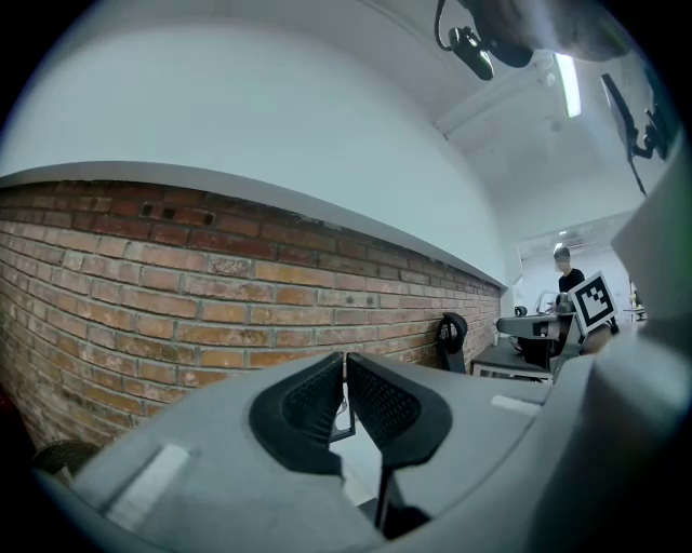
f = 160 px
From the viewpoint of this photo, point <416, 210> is 23.0 inches away.
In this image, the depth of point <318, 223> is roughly 20.5 inches.
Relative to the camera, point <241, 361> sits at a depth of 13.5 inches.
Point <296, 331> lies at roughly 17.1 inches from the camera.
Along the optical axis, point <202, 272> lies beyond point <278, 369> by 9.8 inches.
